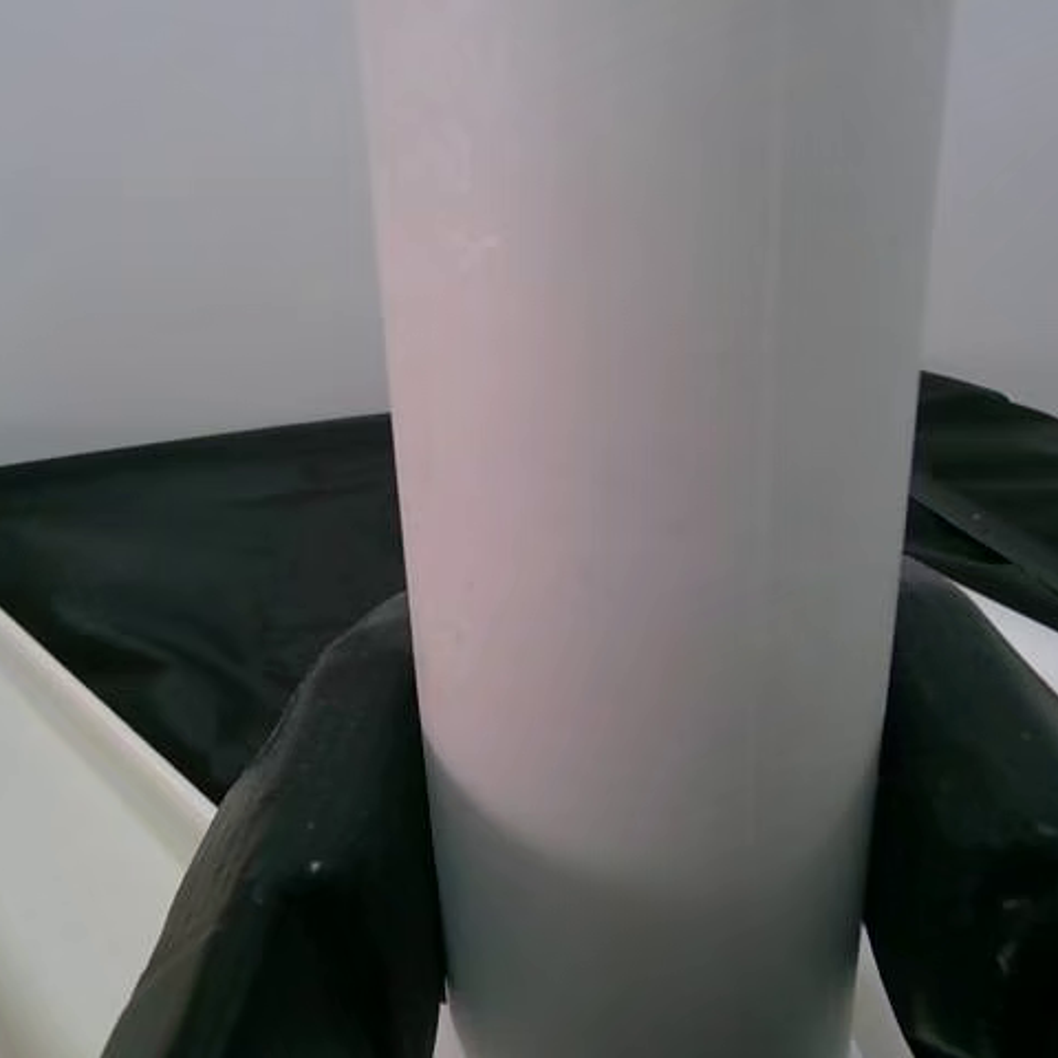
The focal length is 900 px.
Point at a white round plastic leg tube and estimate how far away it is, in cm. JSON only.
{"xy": [655, 208], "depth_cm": 5.1}
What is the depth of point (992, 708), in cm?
6.1
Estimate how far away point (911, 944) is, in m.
0.061
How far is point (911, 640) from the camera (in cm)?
6.8
